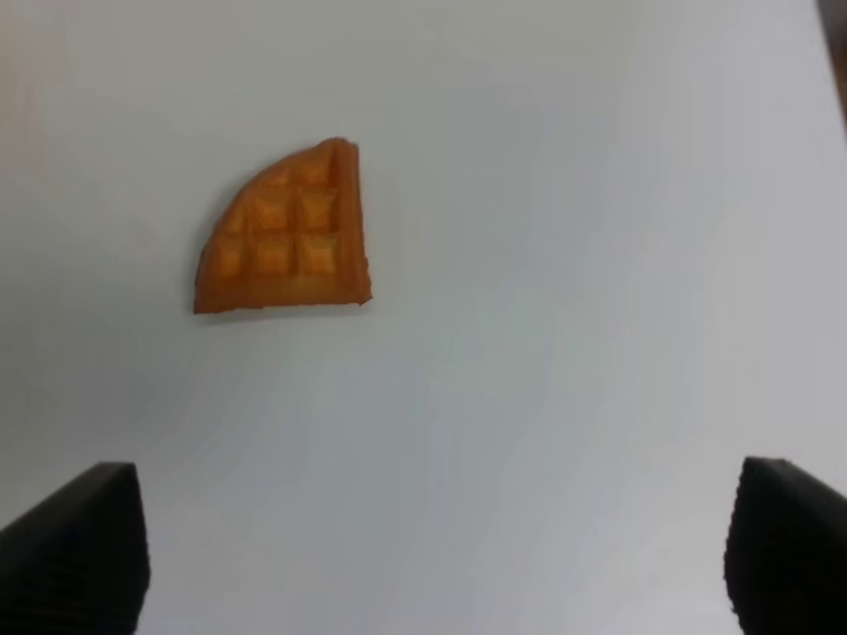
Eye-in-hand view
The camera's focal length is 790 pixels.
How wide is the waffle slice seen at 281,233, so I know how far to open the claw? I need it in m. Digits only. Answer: 0.069
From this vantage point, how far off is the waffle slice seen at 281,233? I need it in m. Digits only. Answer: 0.383
